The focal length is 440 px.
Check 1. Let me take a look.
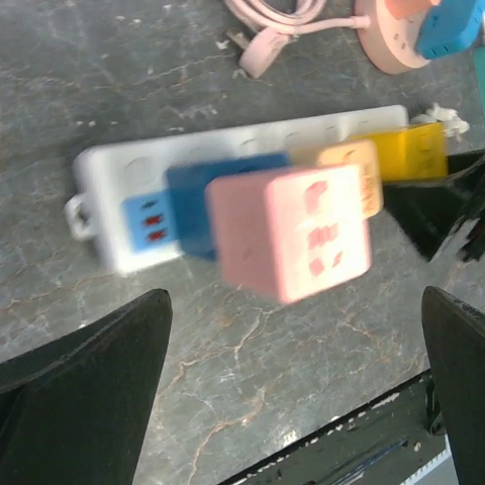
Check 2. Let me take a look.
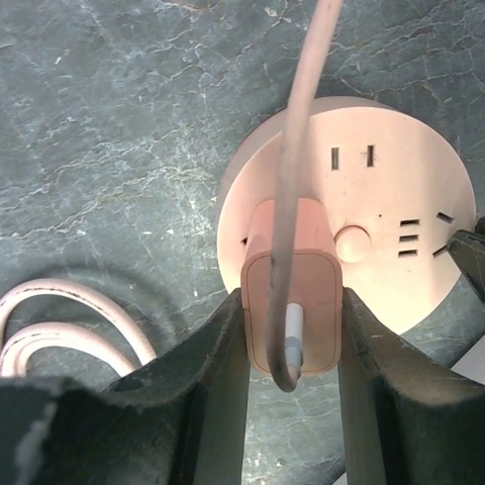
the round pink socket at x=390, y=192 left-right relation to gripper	right
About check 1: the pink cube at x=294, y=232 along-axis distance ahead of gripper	4.8cm
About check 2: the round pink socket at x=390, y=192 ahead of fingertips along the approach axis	3.4cm
